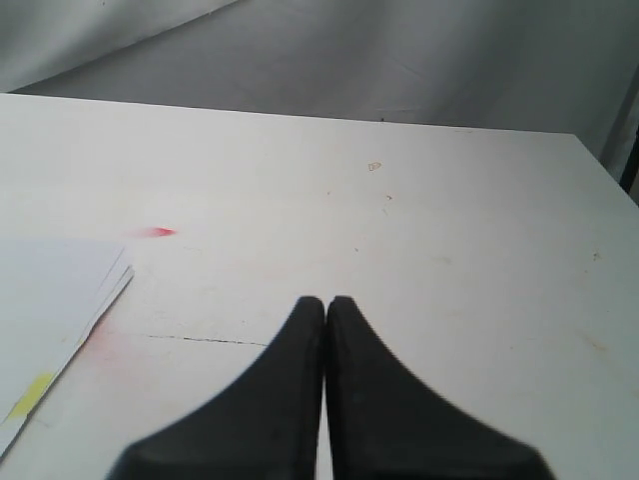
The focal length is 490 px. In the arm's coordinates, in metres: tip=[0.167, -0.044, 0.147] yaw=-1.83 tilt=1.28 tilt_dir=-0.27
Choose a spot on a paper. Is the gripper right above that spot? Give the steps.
Paper: pixel (58, 284)
Where the gripper would land: below the picture
Gap right in the picture ≈ -0.187 m
Gap up in the picture ≈ 0.196 m
Picture right, in the arm's axes = (cos(yaw), sin(yaw)) = (cos(-1.83), sin(-1.83)) = (-0.256, -0.967)
Picture up, in the arm's axes = (-sin(yaw), cos(yaw)) = (0.967, -0.256)
Move = gap right × picture right + gap up × picture up = -0.187 × (-0.256, -0.967) + 0.196 × (0.967, -0.256) = (0.237, 0.131) m
Target = tip + move = (0.167, -0.044) + (0.237, 0.131) = (0.404, 0.087) m
Distance to move = √(0.237² + 0.131²) = 0.271 m
Lined up (within 0.02 m)? 0.271 ≥ 0.02, so no
